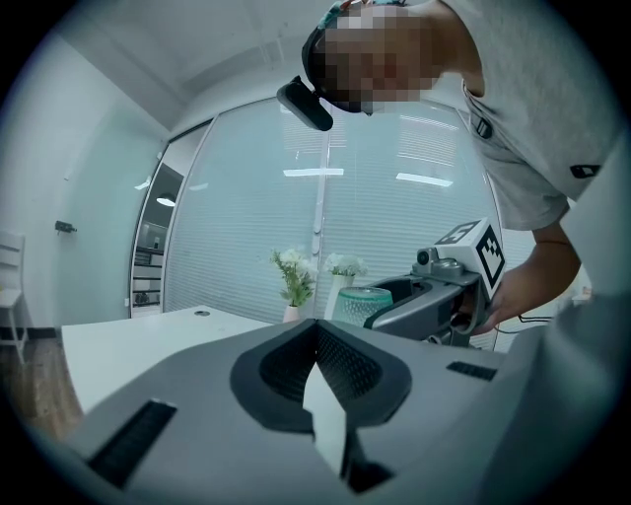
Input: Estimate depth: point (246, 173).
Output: Around 80.4 centimetres
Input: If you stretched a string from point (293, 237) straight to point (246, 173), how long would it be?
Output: Around 52.9 centimetres
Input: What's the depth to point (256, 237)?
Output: Around 72.8 centimetres
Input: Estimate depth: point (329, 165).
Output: Around 73.2 centimetres
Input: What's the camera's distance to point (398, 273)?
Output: Around 60.7 centimetres
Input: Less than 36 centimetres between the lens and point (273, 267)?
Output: No
